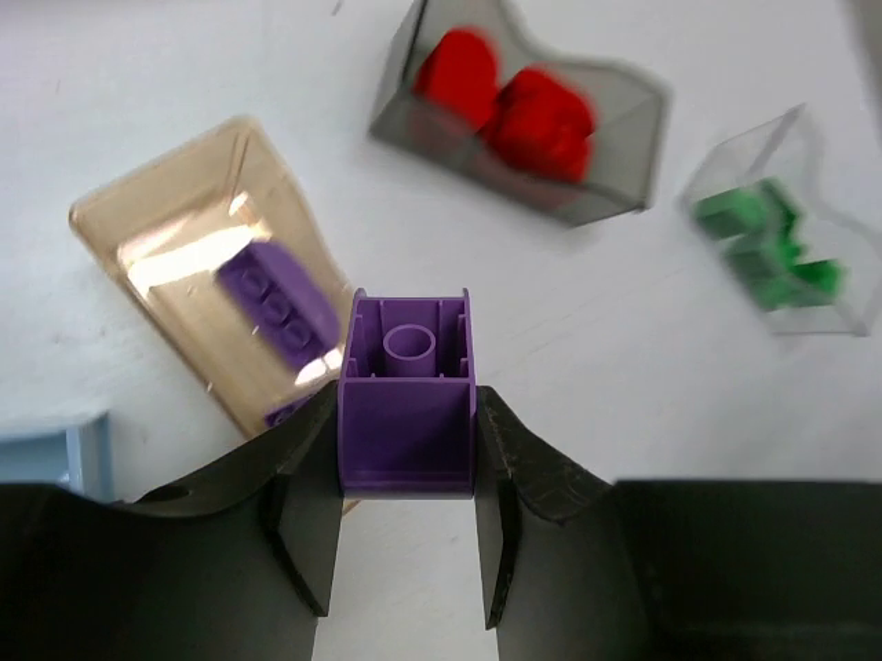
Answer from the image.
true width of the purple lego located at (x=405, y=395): 32 mm
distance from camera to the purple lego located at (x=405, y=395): 129 mm
